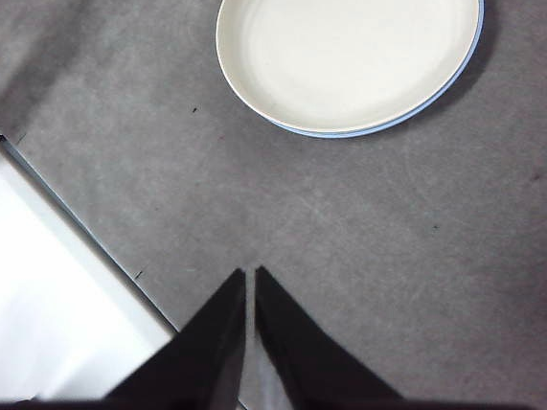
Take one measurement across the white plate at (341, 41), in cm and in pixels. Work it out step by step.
True span: about 20.5 cm
Opposite edges: (216, 43), (475, 43)
Span in pixels = 475 - 216 = 259 px
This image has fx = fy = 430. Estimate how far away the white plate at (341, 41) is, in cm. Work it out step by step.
Distance = focal length * true span / span in pixels = 430 * 20.5 / 259 = 34.0 cm
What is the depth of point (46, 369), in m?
0.374
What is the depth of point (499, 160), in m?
0.302
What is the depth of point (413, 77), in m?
0.332
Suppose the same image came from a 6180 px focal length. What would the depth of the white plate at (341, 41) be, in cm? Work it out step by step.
Distance = focal length * true span / span in pixels = 6180 * 20.5 / 259 = 489.2 cm
